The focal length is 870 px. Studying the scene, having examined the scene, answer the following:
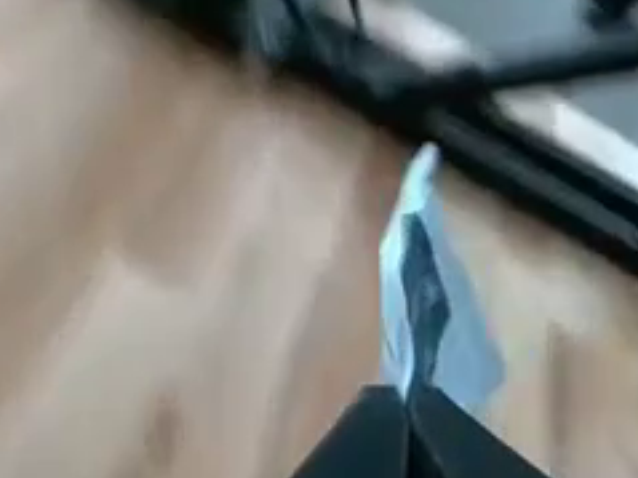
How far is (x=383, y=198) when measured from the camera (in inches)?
19.46

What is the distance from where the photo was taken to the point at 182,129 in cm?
45.5

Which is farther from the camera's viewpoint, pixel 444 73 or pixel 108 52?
pixel 444 73

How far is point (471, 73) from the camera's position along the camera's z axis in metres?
0.516

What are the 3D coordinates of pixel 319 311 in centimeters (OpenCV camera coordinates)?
(0.0, 3.4, 40.6)

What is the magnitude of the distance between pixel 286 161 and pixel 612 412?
221 millimetres

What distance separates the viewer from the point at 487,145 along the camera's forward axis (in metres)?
0.557

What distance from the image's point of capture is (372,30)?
0.584 meters

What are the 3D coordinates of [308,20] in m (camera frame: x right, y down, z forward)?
(-0.006, -0.133, 0.536)

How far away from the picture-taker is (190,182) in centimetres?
43.0

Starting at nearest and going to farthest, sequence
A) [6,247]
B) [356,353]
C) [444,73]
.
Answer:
[6,247] < [356,353] < [444,73]

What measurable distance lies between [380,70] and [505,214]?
0.391 ft

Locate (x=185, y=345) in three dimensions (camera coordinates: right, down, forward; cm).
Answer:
(-5.5, 4.4, 35.6)

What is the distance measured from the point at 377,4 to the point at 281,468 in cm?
39.0

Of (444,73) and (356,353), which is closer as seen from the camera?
(356,353)

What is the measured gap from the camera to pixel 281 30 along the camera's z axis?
527mm

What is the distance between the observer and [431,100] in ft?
1.742

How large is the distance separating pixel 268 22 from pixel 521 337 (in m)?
0.237

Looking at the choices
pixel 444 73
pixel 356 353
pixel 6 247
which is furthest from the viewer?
pixel 444 73

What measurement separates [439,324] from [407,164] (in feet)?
1.322

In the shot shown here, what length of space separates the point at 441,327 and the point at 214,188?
30.8 centimetres

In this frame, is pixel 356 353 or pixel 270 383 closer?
pixel 270 383

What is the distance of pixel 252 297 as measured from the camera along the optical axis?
393 mm
